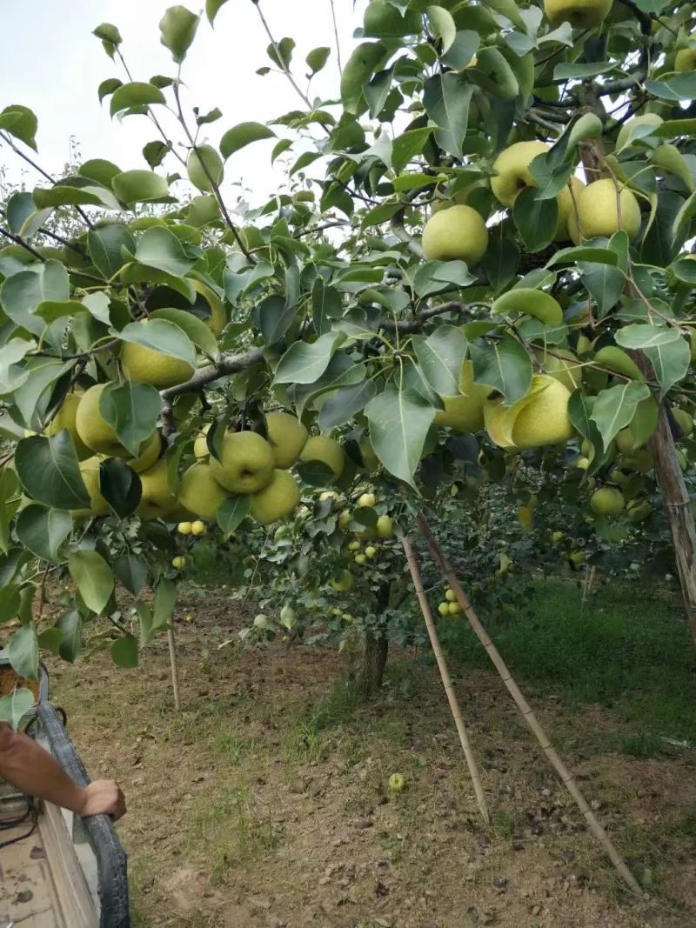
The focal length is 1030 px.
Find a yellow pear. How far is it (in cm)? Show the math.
Position in the image: (531, 417)
Edge pixels: (488, 432), (567, 403)
Size in pixels = √((567 − 488)² + (432 − 403)²) = 84 px
Physical size ≈ 10.1 cm
Depth = focal length × physical size ÷ size in pixels = 1030 × 10.1 ÷ 84 = 123.8 cm
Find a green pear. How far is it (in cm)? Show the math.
Position in the image: (244, 462)
Edge pixels: (225, 489), (262, 437)
Size in pixels = √((262 − 225)² + (489 − 437)²) = 64 px
Physical size ≈ 8.1 cm
Depth = focal length × physical size ÷ size in pixels = 1030 × 8.1 ÷ 64 = 130.4 cm
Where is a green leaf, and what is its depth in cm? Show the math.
Position in the image: (399, 430)
Edge pixels: (397, 389), (405, 483)
Size in pixels = √((405 − 397)² + (483 − 389)²) = 94 px
Physical size ≈ 10.2 cm
Depth = focal length × physical size ÷ size in pixels = 1030 × 10.2 ÷ 94 = 111.8 cm
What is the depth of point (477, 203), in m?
1.390
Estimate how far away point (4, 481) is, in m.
1.212
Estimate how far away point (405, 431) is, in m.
1.105
